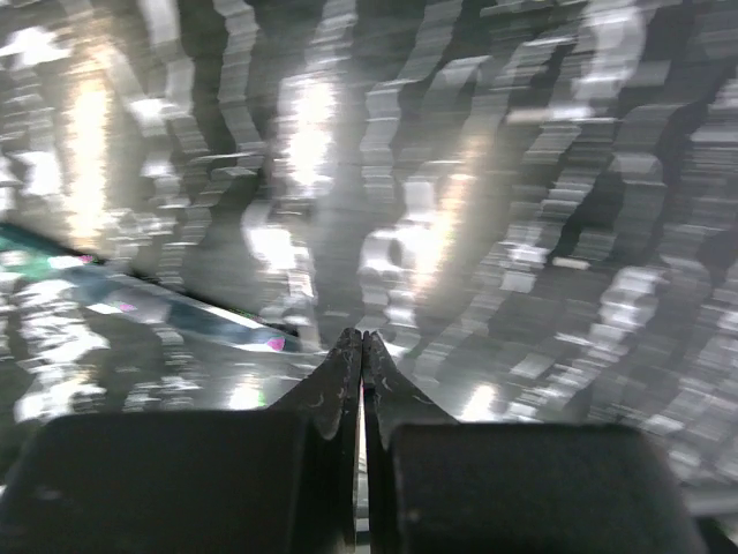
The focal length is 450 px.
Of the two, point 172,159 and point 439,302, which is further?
point 439,302

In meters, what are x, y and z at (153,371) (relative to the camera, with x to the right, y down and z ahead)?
(-0.097, 0.040, 0.200)

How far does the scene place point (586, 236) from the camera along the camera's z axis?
0.232 m

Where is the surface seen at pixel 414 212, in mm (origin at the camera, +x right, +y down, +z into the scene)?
(19, -30, 197)

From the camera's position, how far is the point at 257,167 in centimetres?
16.9

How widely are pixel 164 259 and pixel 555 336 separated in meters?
0.214

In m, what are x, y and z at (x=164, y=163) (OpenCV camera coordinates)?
(-0.073, -0.042, 0.159)

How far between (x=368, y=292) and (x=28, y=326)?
5.46 inches

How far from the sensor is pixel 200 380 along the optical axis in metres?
0.210

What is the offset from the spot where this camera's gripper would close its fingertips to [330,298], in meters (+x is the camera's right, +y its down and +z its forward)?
(-0.017, -0.011, 0.058)

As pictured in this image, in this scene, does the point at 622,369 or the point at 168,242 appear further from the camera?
the point at 622,369

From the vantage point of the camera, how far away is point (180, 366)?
203 millimetres

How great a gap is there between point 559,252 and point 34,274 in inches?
9.16

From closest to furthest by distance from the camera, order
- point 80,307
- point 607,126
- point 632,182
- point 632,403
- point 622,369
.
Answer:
point 80,307 < point 607,126 < point 632,182 < point 622,369 < point 632,403

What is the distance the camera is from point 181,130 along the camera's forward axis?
155mm

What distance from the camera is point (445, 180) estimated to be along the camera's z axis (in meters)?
0.193

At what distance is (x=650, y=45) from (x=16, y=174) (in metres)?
0.248

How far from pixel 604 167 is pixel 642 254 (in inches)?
2.66

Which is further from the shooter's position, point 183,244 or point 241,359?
point 241,359

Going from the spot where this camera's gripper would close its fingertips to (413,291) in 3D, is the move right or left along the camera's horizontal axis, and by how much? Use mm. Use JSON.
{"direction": "right", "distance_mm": 23}

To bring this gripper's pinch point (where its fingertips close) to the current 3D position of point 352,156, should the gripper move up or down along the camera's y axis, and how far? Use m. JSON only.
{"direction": "up", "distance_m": 0.068}

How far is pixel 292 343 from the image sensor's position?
0.214 m

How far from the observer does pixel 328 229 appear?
0.621 ft

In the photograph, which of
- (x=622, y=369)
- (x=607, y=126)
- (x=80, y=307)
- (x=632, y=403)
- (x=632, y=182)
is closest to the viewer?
(x=80, y=307)

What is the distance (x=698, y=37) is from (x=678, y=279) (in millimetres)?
138

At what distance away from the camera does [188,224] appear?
0.172 metres

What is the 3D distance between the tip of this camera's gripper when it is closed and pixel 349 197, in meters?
0.065
